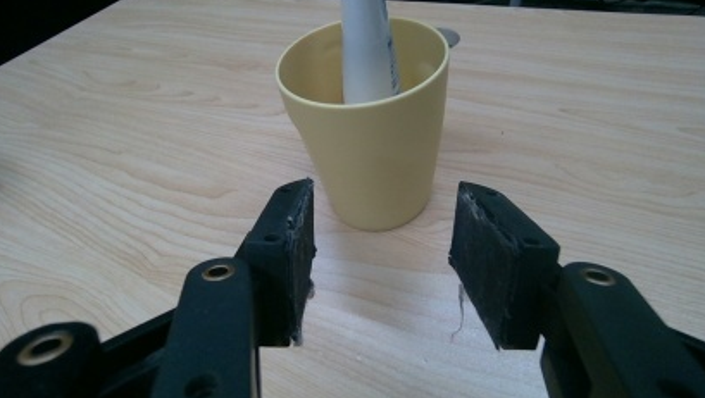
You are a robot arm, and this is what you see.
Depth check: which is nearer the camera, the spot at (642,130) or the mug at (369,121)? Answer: The mug at (369,121) is the nearer one.
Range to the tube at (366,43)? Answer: Estimated at 16.6 cm.
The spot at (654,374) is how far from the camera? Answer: It's roughly 4.8 cm from the lens.
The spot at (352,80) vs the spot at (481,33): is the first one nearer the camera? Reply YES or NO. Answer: YES.
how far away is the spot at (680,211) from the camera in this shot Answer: It's 21.4 cm away.
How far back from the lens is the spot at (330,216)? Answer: Approximately 25.1 cm.
